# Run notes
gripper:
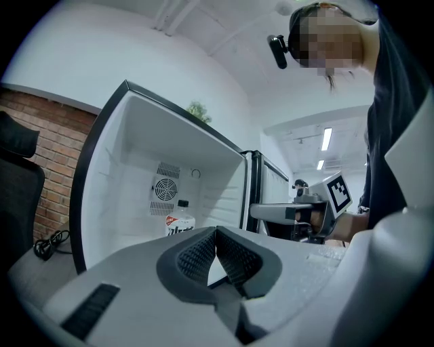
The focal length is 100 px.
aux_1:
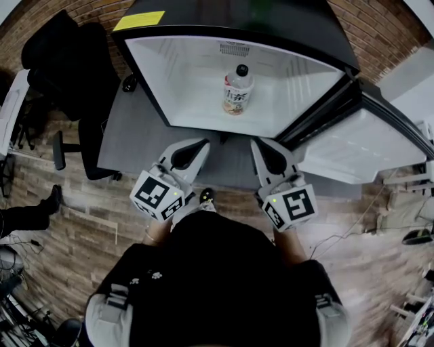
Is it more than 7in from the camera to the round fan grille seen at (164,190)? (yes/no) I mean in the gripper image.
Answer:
Yes.
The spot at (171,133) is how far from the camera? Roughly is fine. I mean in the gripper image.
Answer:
10in.
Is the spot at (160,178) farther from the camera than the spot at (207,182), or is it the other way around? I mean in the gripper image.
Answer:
The spot at (207,182).
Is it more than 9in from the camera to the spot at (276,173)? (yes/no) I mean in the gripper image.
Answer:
Yes.
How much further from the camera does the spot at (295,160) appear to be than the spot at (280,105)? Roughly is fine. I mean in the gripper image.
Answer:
104in.
